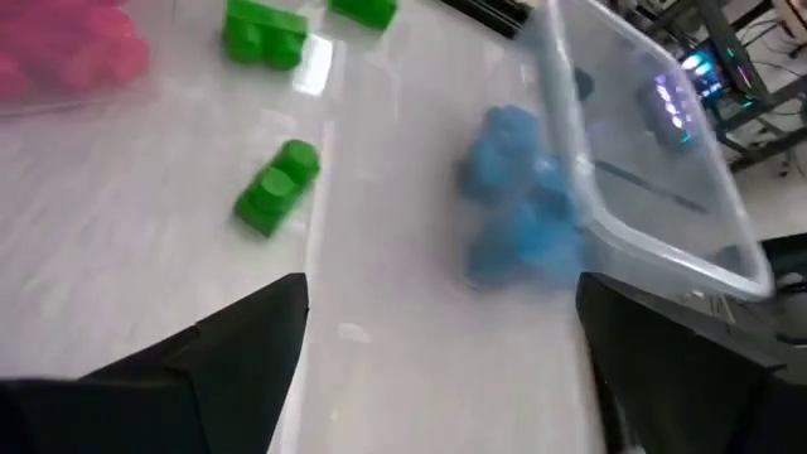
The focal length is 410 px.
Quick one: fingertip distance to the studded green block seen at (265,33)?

~29.8 cm

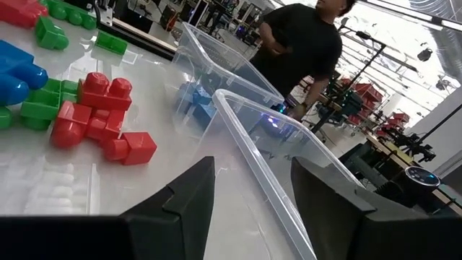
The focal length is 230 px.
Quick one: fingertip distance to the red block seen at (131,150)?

~22.8 cm

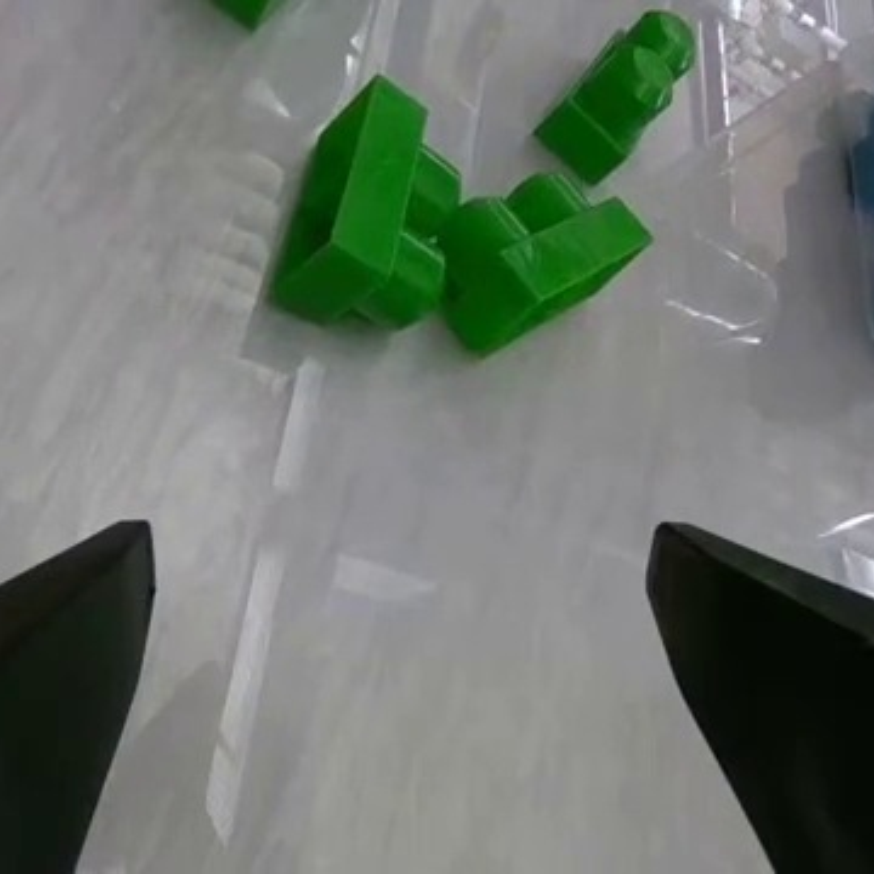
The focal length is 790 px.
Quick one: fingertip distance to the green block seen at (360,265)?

~10.4 cm

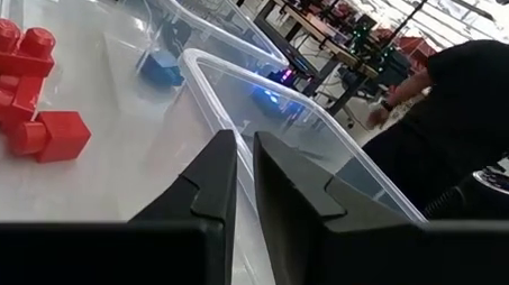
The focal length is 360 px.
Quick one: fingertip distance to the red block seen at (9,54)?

~28.1 cm

